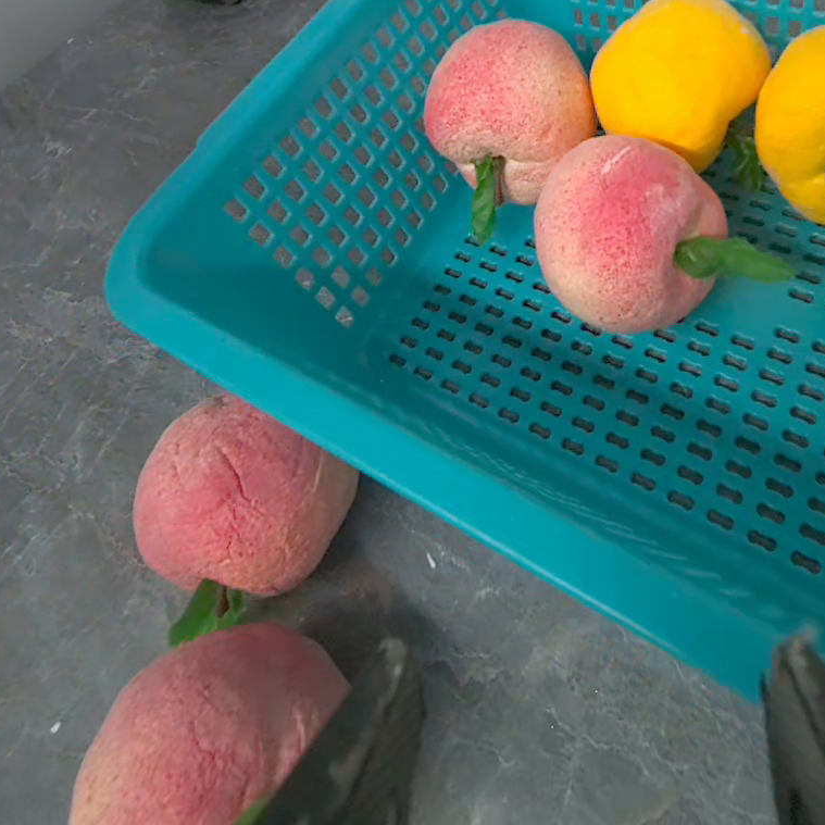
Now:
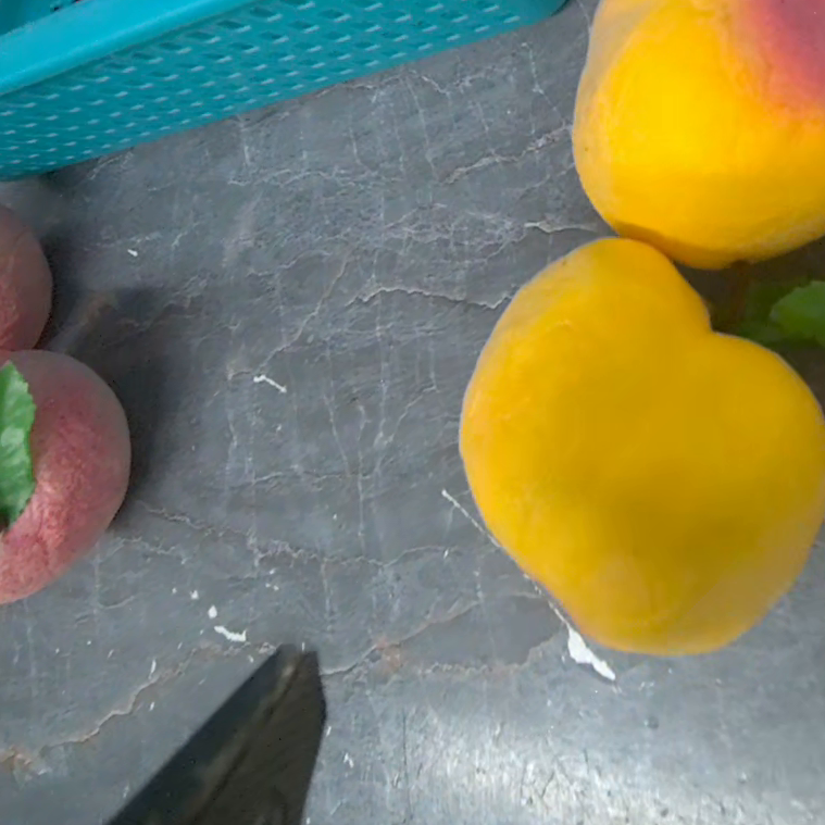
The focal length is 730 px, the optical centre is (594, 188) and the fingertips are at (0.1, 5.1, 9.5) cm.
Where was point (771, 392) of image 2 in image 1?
out of view
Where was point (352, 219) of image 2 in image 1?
[691, 753]
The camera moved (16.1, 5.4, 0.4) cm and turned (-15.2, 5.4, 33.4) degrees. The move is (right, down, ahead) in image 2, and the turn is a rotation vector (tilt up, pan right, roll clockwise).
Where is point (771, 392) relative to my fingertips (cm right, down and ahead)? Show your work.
In image 1: out of view, so can't triangulate
Depth by eye ≈ 14.4 cm
Right of the camera ≈ 3.5 cm
Down from the camera ≈ 3.8 cm
From the fingertips = (right, down, depth) - fingertips = (3.5, 3.8, 14.4) - (0.1, 5.1, 9.5) = (3.4, -1.3, 4.9) cm
Between the fingers? no
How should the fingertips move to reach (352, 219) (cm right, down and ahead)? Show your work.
In image 1: (691, 753)
Lens distortion: small
Without the rotation = (691, 753) rotated by (15.2, -5.4, -33.4) degrees = (817, 391)
Parallax in x = 817 - 352 = 465 px
Pixels from centre = 817 - 594 = 223 px
Depth = (focal length * move right - pixels from centre * move ahead) / parallax = (730 * 16.1 - 223 * 0.4) / 465 = (11753 - 89.2) / 465 = 11663.8 / 465 = 25.1 cm
Right of the camera = (x - centre x) * depth / focal length = (352 - 594) * 25.1 / 730 = -8.3 cm
Down from the camera = (y - centre y) * depth / focal length = (219 - 188) * 25.1 / 730 = 1.1 cm
From the fingertips = (right, down, depth) - fingertips = (-8.3, 1.1, 25.1) - (0.1, 5.1, 9.5) = (-8.4, -4.0, 15.6) cm
Between the fingers? no
